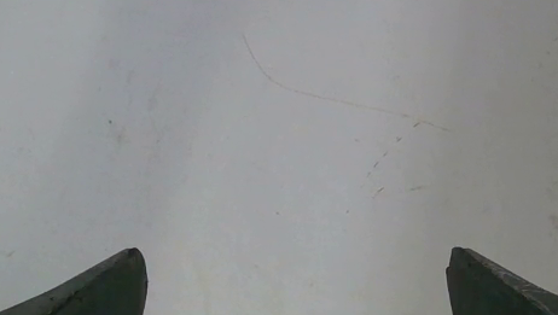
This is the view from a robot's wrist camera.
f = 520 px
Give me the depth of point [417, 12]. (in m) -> About 0.398 m.
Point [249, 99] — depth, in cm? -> About 35.2 cm.
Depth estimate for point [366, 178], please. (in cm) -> About 36.2 cm.
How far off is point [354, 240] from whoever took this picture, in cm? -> About 35.1 cm.
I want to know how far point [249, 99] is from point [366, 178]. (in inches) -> About 3.8 in.
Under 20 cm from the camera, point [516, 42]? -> No.
